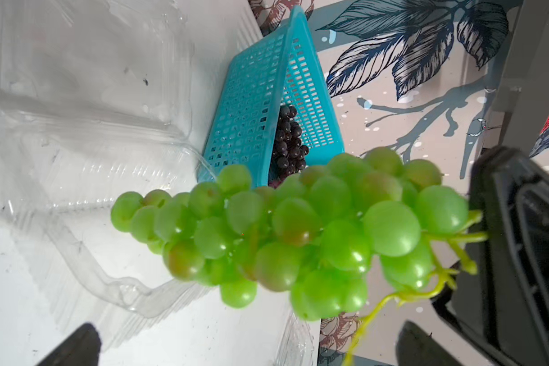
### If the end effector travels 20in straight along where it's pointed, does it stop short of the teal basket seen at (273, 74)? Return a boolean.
false

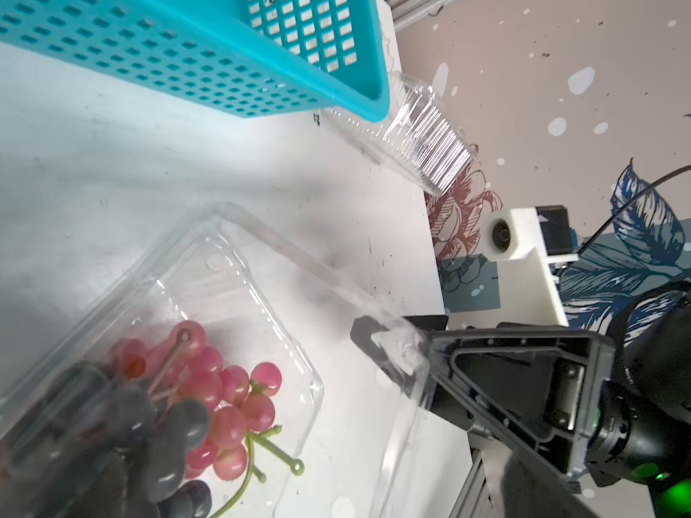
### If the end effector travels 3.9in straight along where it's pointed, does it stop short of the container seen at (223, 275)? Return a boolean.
true

